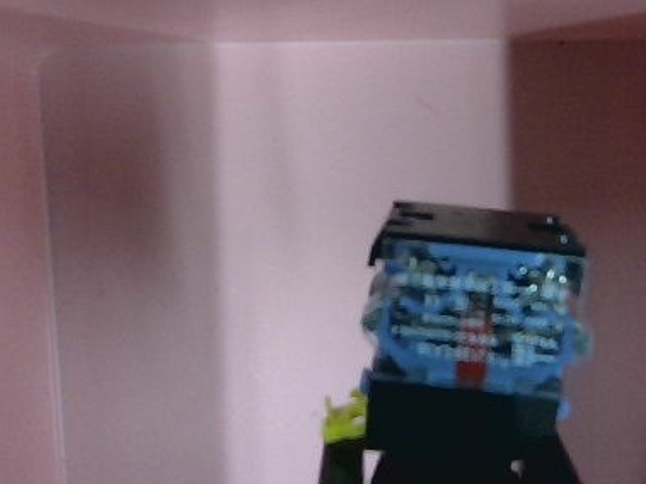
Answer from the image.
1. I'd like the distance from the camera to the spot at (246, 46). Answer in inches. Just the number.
10.6
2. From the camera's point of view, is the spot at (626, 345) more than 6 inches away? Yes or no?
Yes
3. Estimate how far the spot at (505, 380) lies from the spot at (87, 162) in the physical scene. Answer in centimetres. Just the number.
19.1
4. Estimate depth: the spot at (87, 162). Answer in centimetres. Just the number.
27.6
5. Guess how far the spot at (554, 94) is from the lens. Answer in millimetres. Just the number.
267
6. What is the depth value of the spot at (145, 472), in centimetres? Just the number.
29.2
